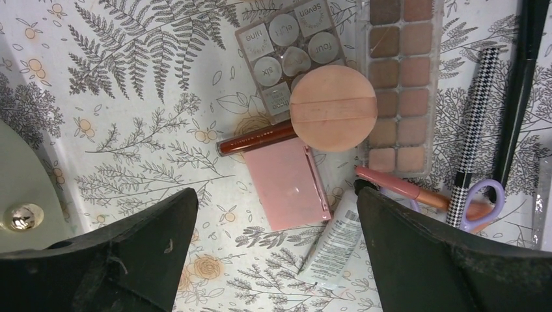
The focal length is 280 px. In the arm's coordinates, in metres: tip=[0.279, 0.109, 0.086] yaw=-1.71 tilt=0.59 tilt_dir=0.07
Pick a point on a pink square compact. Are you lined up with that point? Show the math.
Pink square compact: pixel (286, 185)
Where the gripper would land: (290, 156)
Offset right in the image ≈ -0.003 m
Offset up in the image ≈ -0.026 m
Image right, in the arm's axes = (cos(yaw), sin(yaw)) = (cos(-1.71), sin(-1.71)) = (-0.139, -0.990)
Image up, in the arm's axes = (-sin(yaw), cos(yaw)) = (0.990, -0.139)
Move = offset right × image right + offset up × image up = -0.003 × (-0.139, -0.990) + (-0.026) × (0.990, -0.139) = (-0.025, 0.007) m
New position = tip + move = (0.279, 0.109) + (-0.025, 0.007) = (0.254, 0.116) m
Length of the move = √((-0.025)² + 0.007²) = 0.026 m
Lined up (within 0.02 m)? 0.026 ≥ 0.02, so no
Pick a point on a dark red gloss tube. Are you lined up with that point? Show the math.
Dark red gloss tube: pixel (257, 138)
Where the gripper would land: (290, 156)
Offset right in the image ≈ -0.025 m
Offset up in the image ≈ 0.014 m
Image right, in the arm's axes = (cos(yaw), sin(yaw)) = (cos(-1.71), sin(-1.71)) = (-0.139, -0.990)
Image up, in the arm's axes = (-sin(yaw), cos(yaw)) = (0.990, -0.139)
Move = offset right × image right + offset up × image up = -0.025 × (-0.139, -0.990) + 0.014 × (0.990, -0.139) = (0.017, 0.023) m
New position = tip + move = (0.279, 0.109) + (0.017, 0.023) = (0.296, 0.132) m
Length of the move = √(0.017² + 0.023²) = 0.029 m
Lined up (within 0.02 m)? 0.029 ≥ 0.02, so no
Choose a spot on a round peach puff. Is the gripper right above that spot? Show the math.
Round peach puff: pixel (333, 108)
Where the gripper would land: (290, 156)
Offset right in the image ≈ 0.030 m
Offset up in the image ≈ 0.039 m
Image right, in the arm's axes = (cos(yaw), sin(yaw)) = (cos(-1.71), sin(-1.71)) = (-0.139, -0.990)
Image up, in the arm's axes = (-sin(yaw), cos(yaw)) = (0.990, -0.139)
Move = offset right × image right + offset up × image up = 0.030 × (-0.139, -0.990) + 0.039 × (0.990, -0.139) = (0.034, -0.035) m
New position = tip + move = (0.279, 0.109) + (0.034, -0.035) = (0.313, 0.074) m
Length of the move = √(0.034² + (-0.035)²) = 0.049 m
Lined up (within 0.02 m)? 0.049 ≥ 0.02, so no
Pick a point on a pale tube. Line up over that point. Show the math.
Pale tube: pixel (335, 243)
Where the gripper would land: (290, 156)
Offset right in the image ≈ 0.038 m
Offset up in the image ≈ -0.073 m
Image right, in the arm's axes = (cos(yaw), sin(yaw)) = (cos(-1.71), sin(-1.71)) = (-0.139, -0.990)
Image up, in the arm's axes = (-sin(yaw), cos(yaw)) = (0.990, -0.139)
Move = offset right × image right + offset up × image up = 0.038 × (-0.139, -0.990) + (-0.073) × (0.990, -0.139) = (-0.078, -0.027) m
New position = tip + move = (0.279, 0.109) + (-0.078, -0.027) = (0.201, 0.082) m
Length of the move = √((-0.078)² + (-0.027)²) = 0.083 m
Lined up already (within 0.02 m)? 0.083 ≥ 0.02, so no
